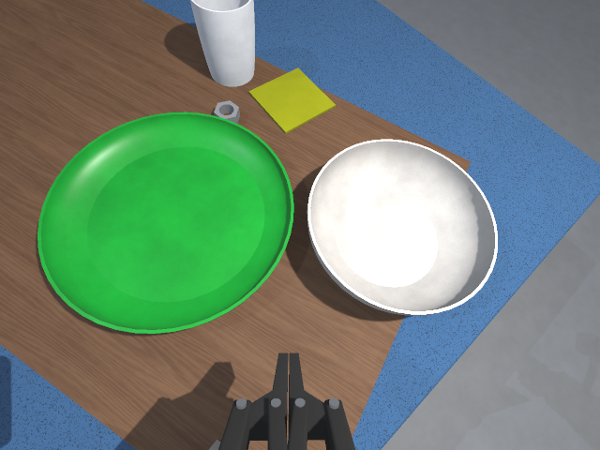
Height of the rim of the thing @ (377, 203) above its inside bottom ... 5 cm
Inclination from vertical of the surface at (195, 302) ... 67°
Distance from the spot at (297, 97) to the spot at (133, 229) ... 24 cm
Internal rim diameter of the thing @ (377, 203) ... 17 cm
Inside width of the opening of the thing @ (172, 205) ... 22 cm
